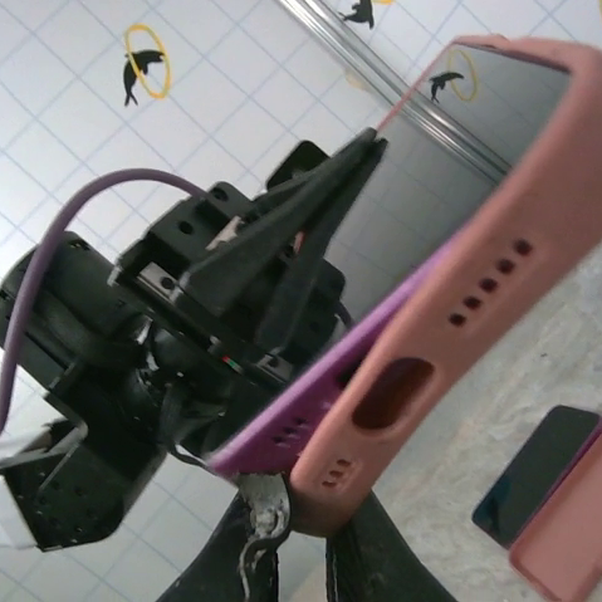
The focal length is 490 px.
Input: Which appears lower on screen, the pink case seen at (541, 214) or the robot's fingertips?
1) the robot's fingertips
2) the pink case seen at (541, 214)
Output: 1) the robot's fingertips
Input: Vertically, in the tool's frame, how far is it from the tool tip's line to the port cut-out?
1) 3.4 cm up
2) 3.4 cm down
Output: 1) 3.4 cm up
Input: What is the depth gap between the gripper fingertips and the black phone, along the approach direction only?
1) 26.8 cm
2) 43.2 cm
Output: 1) 26.8 cm
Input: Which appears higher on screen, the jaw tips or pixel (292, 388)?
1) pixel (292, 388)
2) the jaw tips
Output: 1) pixel (292, 388)
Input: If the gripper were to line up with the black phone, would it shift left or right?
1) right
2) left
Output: 1) right
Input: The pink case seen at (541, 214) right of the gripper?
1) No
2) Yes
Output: 2) Yes
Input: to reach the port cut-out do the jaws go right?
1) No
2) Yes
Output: 2) Yes
